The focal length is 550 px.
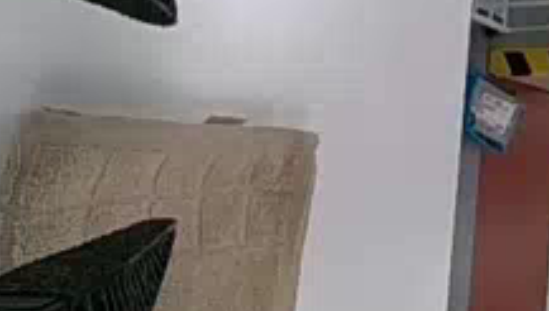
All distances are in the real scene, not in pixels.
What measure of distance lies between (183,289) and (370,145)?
0.171m

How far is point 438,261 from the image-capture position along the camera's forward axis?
18.44 inches

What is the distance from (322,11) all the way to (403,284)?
227 mm

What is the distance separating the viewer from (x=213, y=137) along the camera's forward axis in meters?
0.288

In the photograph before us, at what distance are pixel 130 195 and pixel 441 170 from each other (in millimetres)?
280

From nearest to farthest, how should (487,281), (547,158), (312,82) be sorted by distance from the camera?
(312,82) < (487,281) < (547,158)

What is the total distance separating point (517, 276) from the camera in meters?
2.425

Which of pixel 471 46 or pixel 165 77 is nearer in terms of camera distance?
pixel 165 77

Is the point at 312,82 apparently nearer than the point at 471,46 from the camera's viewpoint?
Yes

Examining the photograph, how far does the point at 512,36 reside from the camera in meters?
1.963

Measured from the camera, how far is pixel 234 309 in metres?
0.317

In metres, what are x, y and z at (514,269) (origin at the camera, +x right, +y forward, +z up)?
(1.096, 2.391, -0.527)

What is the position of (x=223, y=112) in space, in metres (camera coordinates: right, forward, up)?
(-0.027, 0.321, 0.025)

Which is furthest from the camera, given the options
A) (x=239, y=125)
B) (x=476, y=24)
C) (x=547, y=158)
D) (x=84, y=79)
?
(x=547, y=158)

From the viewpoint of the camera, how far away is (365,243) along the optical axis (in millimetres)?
407

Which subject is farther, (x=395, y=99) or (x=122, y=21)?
(x=395, y=99)

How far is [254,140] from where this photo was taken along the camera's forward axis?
0.992ft

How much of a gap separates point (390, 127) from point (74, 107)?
8.96 inches

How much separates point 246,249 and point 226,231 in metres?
0.018

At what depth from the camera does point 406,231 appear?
1.430 feet

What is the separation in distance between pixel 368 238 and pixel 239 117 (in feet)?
0.482

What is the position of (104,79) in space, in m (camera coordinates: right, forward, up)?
(-0.079, 0.278, 0.037)

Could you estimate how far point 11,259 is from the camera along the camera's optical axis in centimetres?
25.2
